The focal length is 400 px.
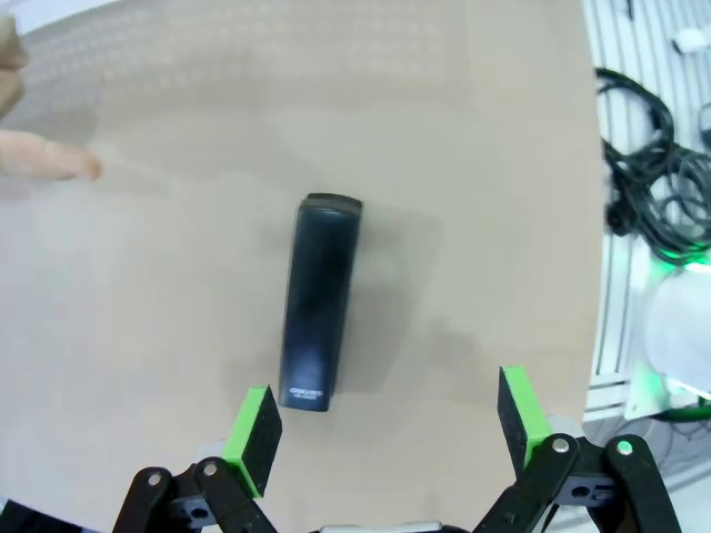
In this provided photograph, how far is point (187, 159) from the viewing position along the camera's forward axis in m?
0.226

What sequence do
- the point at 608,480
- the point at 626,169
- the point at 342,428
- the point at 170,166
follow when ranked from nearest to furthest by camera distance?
the point at 608,480 < the point at 170,166 < the point at 342,428 < the point at 626,169

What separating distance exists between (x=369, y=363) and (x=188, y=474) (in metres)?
0.157

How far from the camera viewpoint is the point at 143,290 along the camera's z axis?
23.3 cm

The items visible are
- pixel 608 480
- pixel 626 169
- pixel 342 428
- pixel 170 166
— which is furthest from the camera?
pixel 626 169

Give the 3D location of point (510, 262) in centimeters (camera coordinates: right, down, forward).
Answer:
(9.6, -0.6, 23.9)

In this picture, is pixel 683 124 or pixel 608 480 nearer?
pixel 608 480

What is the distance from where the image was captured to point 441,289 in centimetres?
23.9

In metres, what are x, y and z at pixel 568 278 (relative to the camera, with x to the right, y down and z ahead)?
(0.140, 0.004, 0.242)

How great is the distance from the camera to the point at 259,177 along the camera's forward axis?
22.9 centimetres

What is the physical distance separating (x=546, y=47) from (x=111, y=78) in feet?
0.980

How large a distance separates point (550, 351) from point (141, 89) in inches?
12.74

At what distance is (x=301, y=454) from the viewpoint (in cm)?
24.8

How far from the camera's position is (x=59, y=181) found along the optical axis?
8.78 inches

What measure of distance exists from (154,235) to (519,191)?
0.230m

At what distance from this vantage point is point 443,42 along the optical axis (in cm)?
22.3

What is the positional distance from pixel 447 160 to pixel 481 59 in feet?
0.244

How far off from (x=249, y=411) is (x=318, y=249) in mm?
85

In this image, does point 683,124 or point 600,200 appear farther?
point 683,124

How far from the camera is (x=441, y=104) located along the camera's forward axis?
0.228 metres

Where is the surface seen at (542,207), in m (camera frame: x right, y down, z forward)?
(0.119, -0.042, 0.236)

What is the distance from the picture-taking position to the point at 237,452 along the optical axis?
0.103m

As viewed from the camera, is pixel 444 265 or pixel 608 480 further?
pixel 444 265
